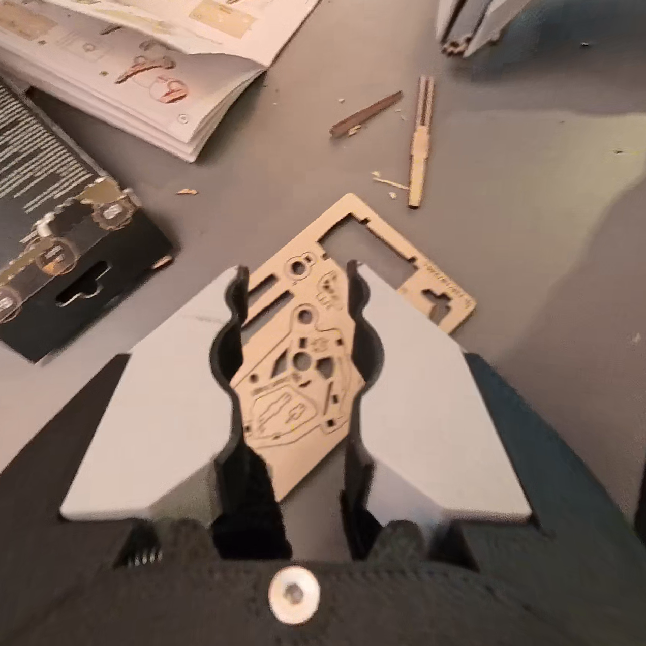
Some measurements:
<question>Out of the surface at (447,622) and the surface at (316,300), which one is the farther away?</question>
<answer>The surface at (316,300)</answer>
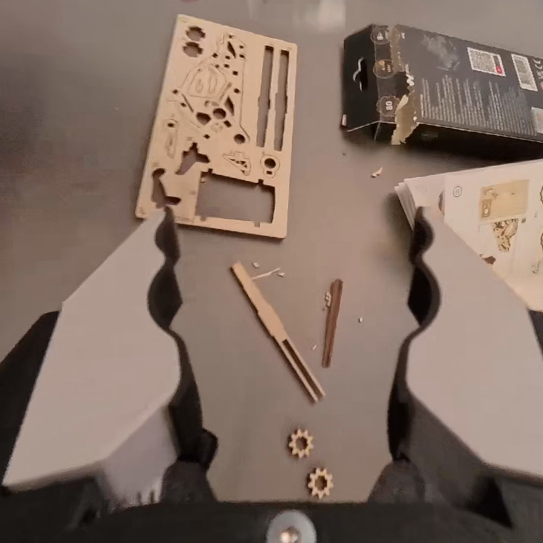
<question>Out of the surface at (221,295) and the surface at (350,154), which one is the farther away?</question>
<answer>The surface at (350,154)</answer>
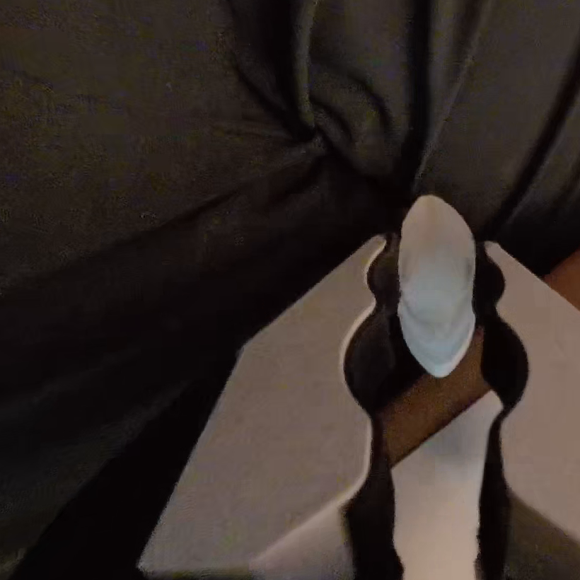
<question>Out of the surface at (427,417) and the surface at (499,343), which one is the farther away?</question>
<answer>The surface at (427,417)</answer>
